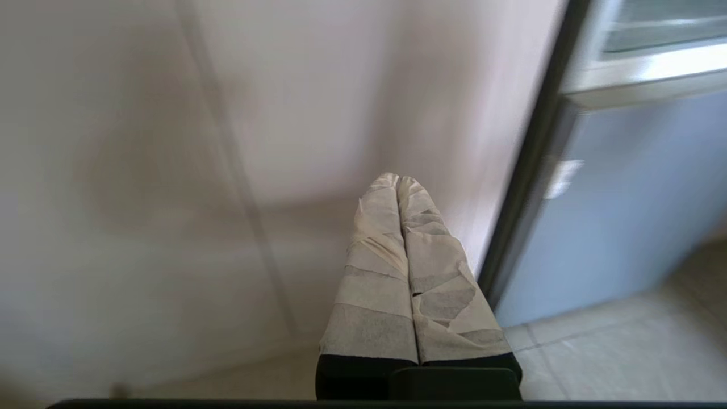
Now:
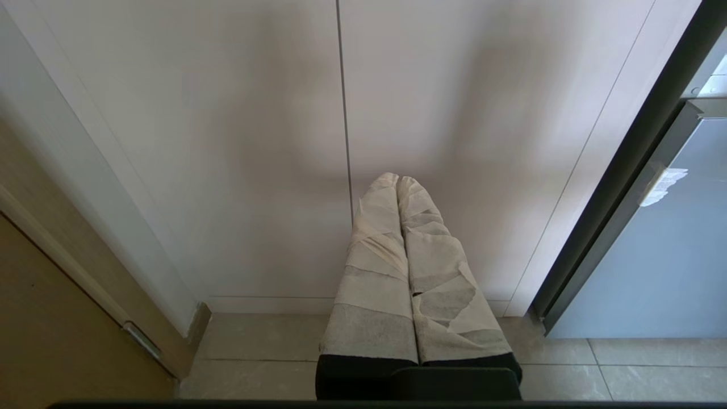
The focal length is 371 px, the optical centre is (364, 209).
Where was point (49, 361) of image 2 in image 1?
out of view
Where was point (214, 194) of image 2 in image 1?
[97, 267]
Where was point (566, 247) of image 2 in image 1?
[490, 243]
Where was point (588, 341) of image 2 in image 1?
[525, 325]
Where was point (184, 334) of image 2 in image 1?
out of view
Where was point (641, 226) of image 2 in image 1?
[552, 216]
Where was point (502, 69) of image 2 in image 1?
[395, 87]
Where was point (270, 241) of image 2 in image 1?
[181, 302]
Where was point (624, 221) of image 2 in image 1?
[537, 215]
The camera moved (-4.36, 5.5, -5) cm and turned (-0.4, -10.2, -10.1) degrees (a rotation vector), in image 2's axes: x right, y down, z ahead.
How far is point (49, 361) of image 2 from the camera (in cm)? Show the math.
Same point in image 1: out of view, so can't triangulate
Depth by eye ≈ 52.5 cm
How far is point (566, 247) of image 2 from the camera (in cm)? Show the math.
Same point in image 1: (490, 243)
Lens distortion: small
With the camera's turn undone = (490, 243) rotated by (0.4, 10.2, 10.1) degrees = (560, 272)
Disparity in y = 272 - 247 = 25 px
Pixels from centre = 272 - 209 = 63 px
Depth = (focal length × move down - pixels from centre × move ahead) / disparity = (371 × 5.5 - 63 × (-5)) / 25 = (2040.5 - (-315)) / 25 = 2355.5 / 25 = 94.2 cm
